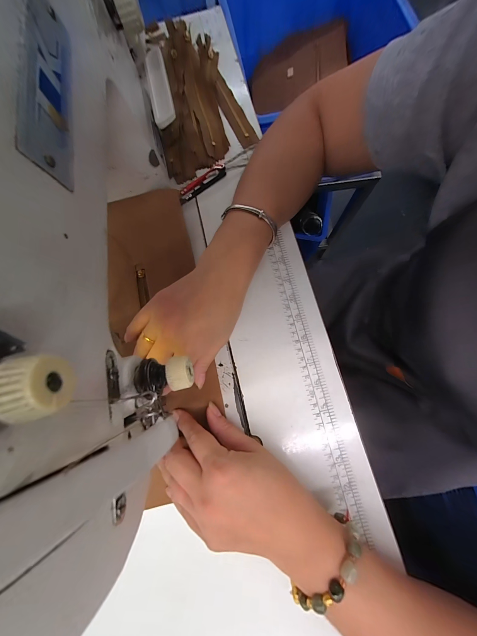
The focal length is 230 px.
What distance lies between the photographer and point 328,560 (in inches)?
6.67

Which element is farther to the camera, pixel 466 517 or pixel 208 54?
pixel 466 517

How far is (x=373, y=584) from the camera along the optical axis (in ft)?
0.535

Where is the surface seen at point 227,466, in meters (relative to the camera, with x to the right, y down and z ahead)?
(-0.009, 0.120, 0.183)

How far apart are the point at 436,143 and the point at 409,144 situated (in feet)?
0.067

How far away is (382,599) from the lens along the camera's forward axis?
0.523ft

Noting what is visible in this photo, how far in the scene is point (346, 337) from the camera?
39.5cm

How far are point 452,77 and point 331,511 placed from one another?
1.220 feet

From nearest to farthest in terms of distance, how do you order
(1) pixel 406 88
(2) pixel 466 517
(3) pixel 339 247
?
(1) pixel 406 88 < (2) pixel 466 517 < (3) pixel 339 247

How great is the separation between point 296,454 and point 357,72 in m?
0.392

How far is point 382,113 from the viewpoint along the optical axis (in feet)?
0.645

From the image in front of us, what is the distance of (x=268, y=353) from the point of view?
0.851ft

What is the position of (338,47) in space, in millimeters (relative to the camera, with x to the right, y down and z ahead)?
(266, -716, 599)

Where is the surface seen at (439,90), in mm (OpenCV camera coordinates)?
(150, -170, 169)

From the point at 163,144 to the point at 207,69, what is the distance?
0.511ft

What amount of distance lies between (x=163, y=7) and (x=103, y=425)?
103.7cm

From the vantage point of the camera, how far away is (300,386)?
0.250 meters

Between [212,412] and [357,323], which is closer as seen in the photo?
[212,412]

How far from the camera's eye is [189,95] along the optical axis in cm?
32.6

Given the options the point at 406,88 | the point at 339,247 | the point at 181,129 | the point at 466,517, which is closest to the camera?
the point at 406,88

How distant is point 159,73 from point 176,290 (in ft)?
0.872

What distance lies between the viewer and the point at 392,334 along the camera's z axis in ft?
1.192

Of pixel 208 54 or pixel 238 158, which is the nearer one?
pixel 238 158
